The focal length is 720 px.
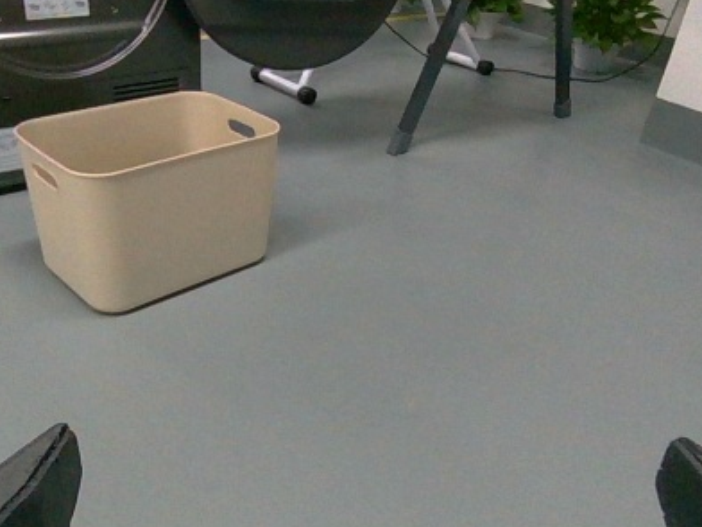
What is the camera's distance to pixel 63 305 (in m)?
1.082

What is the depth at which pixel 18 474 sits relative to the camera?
0.266 feet

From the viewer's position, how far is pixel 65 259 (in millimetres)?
1079

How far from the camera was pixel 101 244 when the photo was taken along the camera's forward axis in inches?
39.87

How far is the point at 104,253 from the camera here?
3.356ft

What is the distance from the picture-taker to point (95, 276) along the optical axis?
3.416ft

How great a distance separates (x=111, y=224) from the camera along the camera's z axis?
1.005 m
